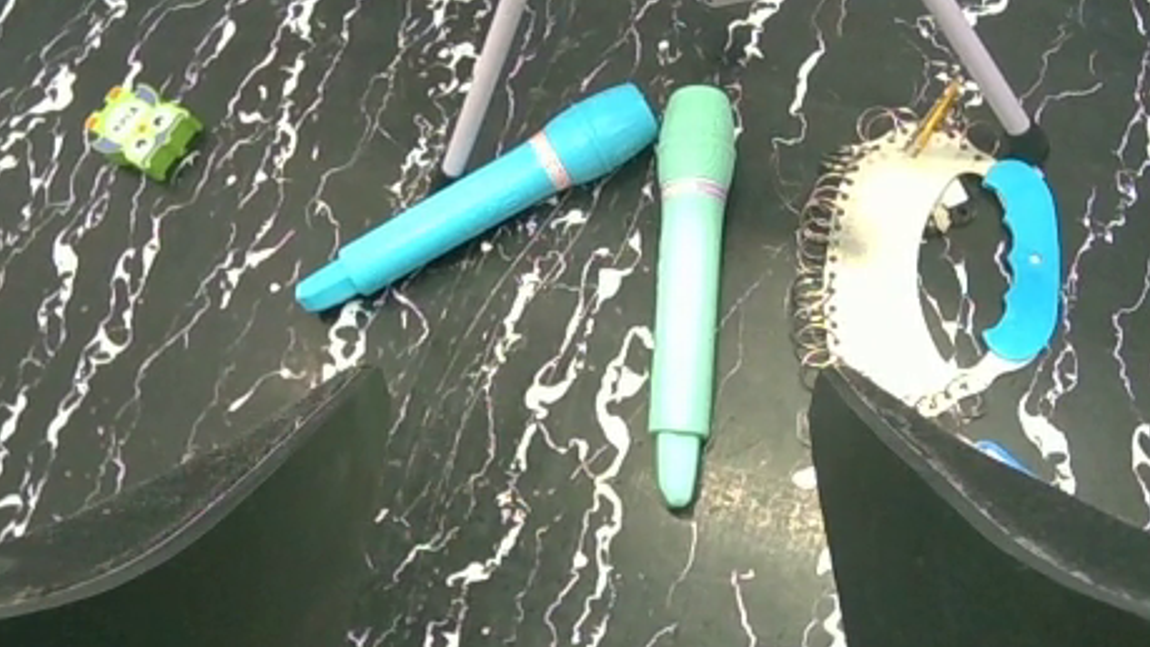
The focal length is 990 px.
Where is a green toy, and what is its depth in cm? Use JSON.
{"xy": [146, 134], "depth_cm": 65.2}
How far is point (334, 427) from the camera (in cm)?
12.0
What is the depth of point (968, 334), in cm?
52.3
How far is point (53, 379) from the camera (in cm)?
61.0
